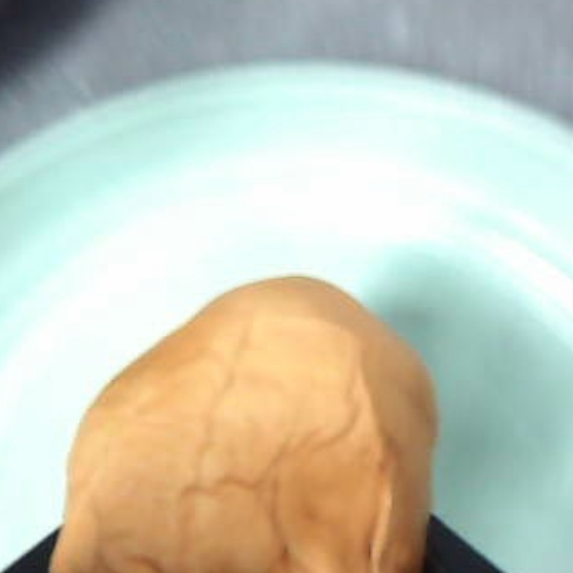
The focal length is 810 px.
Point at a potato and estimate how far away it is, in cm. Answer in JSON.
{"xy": [237, 557], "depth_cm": 8.7}
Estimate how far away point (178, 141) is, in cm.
17.4
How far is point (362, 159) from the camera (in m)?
0.17
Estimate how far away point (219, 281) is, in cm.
17.8
